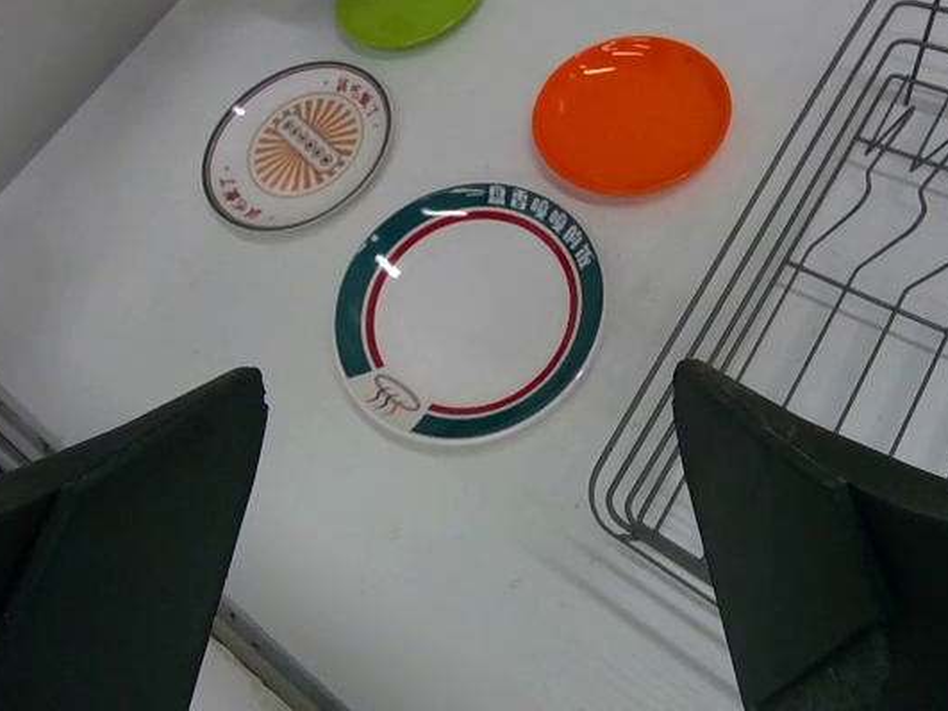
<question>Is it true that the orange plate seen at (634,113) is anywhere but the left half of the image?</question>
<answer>Yes.</answer>
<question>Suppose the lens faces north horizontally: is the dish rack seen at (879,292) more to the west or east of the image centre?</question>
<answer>East.</answer>
